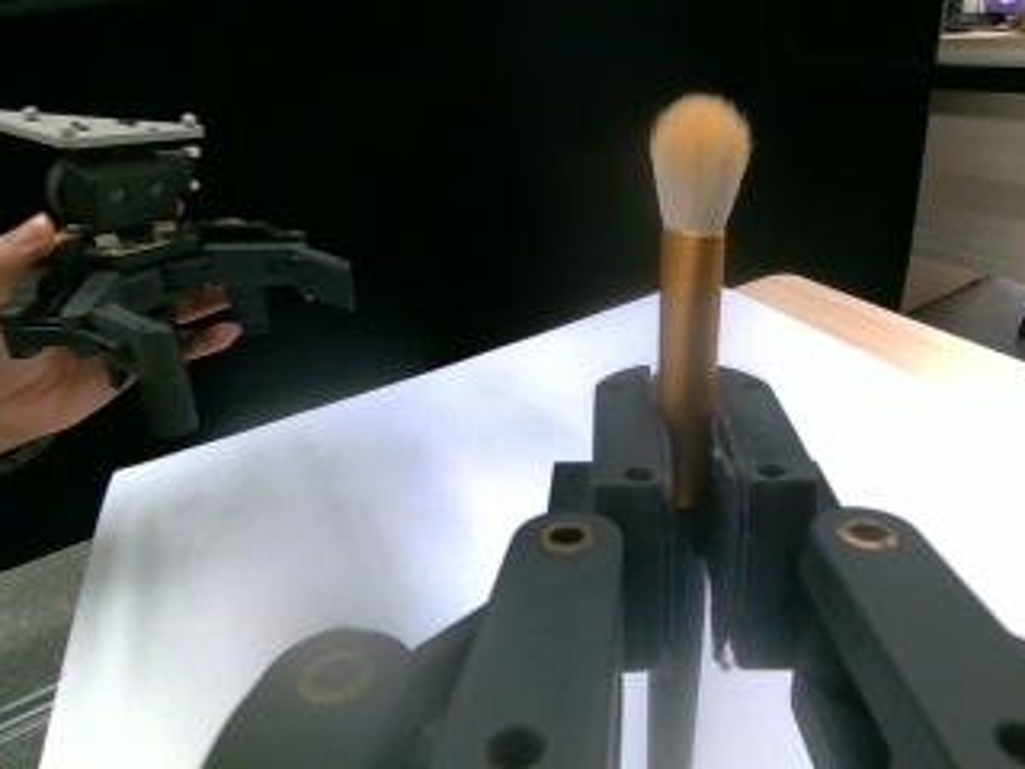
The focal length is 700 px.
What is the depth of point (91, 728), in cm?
30.3
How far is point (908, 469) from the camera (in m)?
0.381
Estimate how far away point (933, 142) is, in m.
1.575
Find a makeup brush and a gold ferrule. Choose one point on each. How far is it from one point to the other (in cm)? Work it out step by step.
Makeup brush: pixel (699, 136), depth ~ 7.8 cm
Gold ferrule: pixel (690, 248), depth ~ 8.1 cm
Offset across the image ~ 1.2 cm
Depth offset = 8.1 - 7.8 = 0.3 cm
Distance = sqrt(offset across the image**2 + depth offset**2) = sqrt(1.2**2 + 0.3**2) = 1.2 cm
